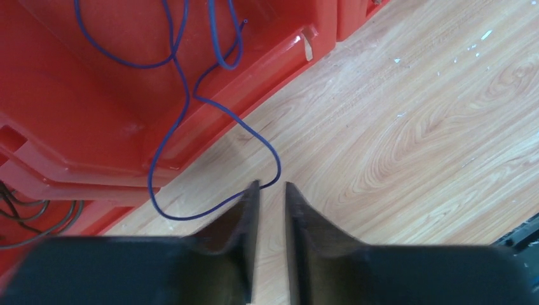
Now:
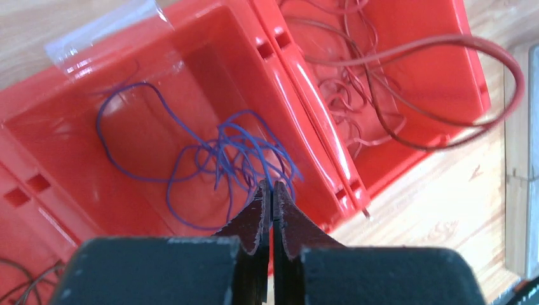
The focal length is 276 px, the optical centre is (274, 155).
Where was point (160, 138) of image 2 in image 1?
out of view
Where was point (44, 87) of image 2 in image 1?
out of view
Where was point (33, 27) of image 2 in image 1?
out of view
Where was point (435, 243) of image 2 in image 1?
[497, 101]
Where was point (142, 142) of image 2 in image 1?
out of view
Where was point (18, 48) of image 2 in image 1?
out of view
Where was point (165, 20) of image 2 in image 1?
out of view
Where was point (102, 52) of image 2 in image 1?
out of view
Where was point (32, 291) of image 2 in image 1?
out of view
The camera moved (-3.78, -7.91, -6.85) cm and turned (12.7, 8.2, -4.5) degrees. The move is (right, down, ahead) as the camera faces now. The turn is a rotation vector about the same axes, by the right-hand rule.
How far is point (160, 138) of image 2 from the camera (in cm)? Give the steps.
Same point in image 1: out of view, so can't triangulate
Depth ≈ 19.2 cm
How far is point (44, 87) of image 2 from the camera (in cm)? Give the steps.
Same point in image 1: out of view, so can't triangulate
Depth ≈ 10.4 cm
